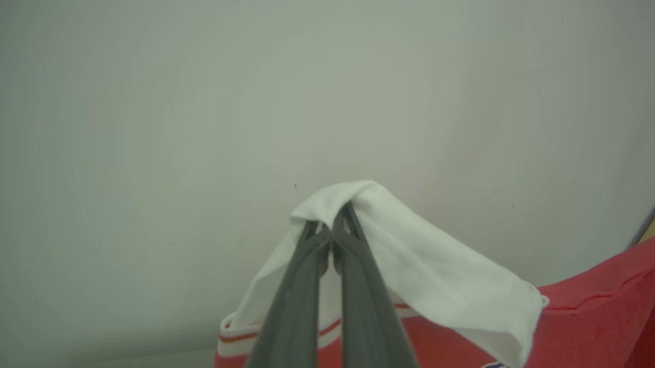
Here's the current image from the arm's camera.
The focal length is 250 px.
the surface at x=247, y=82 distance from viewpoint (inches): 12.9
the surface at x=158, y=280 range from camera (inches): 15.9
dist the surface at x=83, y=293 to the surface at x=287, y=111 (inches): 17.3
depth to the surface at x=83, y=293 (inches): 14.8
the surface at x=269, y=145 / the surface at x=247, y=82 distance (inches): 3.7
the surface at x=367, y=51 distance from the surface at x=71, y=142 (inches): 16.4
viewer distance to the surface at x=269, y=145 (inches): 14.9
